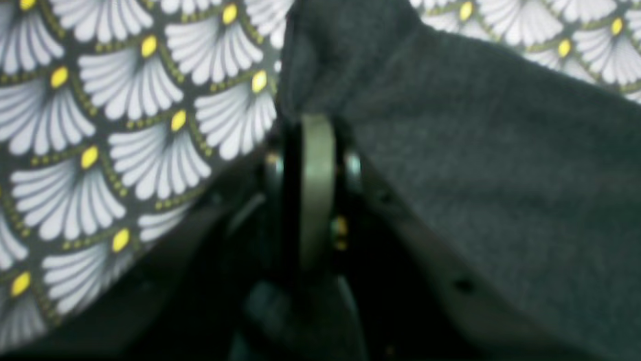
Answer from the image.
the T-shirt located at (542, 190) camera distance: 0.13 m.
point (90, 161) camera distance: 0.11 m.
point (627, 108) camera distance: 0.13 m.
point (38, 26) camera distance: 0.11 m.
